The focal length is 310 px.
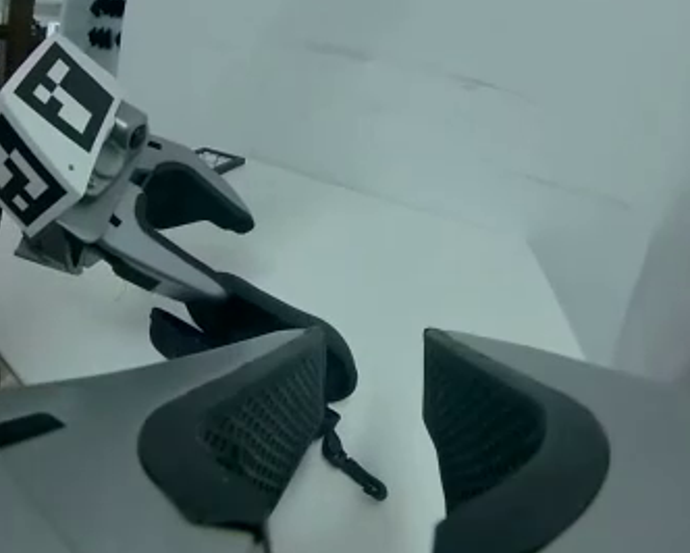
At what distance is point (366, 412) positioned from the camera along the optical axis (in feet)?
0.880

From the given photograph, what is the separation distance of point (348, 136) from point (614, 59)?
56.9cm

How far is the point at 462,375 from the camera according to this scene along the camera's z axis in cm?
9.7

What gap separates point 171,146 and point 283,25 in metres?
0.508

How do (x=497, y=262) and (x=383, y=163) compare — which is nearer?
(x=497, y=262)

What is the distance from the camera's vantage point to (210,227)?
44.9 cm

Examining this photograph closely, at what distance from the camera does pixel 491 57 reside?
442mm

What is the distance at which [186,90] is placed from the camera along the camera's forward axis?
661mm

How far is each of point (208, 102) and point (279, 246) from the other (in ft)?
1.600

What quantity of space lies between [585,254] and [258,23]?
2.930 ft

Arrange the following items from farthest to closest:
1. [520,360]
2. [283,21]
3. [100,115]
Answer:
[283,21], [100,115], [520,360]

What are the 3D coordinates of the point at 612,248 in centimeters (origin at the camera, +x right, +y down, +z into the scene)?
(58.2, -2.5, 55.9)

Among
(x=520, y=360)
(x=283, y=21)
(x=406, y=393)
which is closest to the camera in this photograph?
(x=520, y=360)

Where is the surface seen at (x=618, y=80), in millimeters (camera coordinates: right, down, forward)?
(526, -338, 384)

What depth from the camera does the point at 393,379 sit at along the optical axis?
301mm

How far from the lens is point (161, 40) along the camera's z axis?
613mm

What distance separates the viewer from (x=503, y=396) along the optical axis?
0.077 m

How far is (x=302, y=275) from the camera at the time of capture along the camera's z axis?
40.6cm

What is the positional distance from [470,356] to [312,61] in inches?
25.62

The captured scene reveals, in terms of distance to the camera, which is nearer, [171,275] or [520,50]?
[171,275]

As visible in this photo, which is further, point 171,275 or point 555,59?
point 555,59

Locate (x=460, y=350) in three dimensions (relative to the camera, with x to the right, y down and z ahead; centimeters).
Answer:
(3.6, 2.5, 10.0)

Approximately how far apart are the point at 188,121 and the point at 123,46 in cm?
35.3
